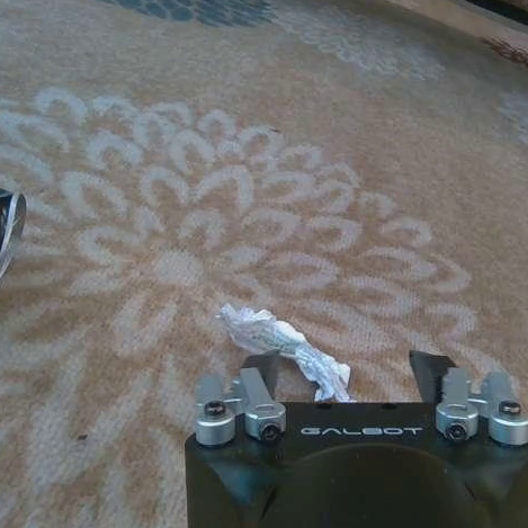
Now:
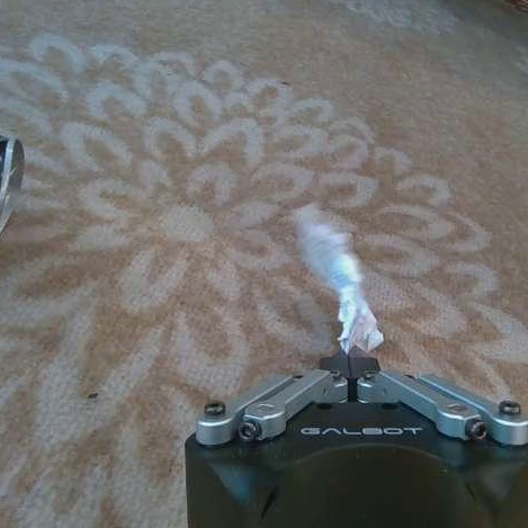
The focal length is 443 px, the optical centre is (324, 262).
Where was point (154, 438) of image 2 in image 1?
[140, 479]
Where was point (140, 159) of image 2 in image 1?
[135, 206]
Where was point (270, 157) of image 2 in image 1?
[259, 202]
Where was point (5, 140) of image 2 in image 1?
[9, 194]
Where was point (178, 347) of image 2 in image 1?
[165, 388]
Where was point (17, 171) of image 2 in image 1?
[19, 222]
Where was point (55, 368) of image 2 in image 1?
[47, 410]
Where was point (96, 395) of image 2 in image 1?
[85, 437]
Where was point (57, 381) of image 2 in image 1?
[49, 423]
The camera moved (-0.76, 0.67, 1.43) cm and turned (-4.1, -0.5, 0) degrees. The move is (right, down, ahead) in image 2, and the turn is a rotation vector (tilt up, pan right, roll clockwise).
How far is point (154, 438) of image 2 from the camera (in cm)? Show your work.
Same point in image 1: (140, 479)
Lens distortion: small
Without the rotation = (140, 479) rotated by (4.1, 0.5, 0) degrees = (150, 440)
Disparity in x = 150 - 154 = -4 px, too small to triangulate
Depth: about 17.8 cm
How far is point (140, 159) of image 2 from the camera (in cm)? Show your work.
Same point in image 1: (135, 206)
Lens distortion: small
Without the rotation = (135, 206) rotated by (4.1, 0.5, 0) degrees = (137, 174)
Disparity in y = 174 - 159 = 15 px
Pixels from centre = 174 - 262 = -88 px
Depth = (focal length * move down - pixels from centre * move ahead) / disparity = (443 * 0.67 - (-88) * 1.43) / 15 = (296.81 - (-125.84)) / 15 = 422.65 / 15 = 28.2 cm
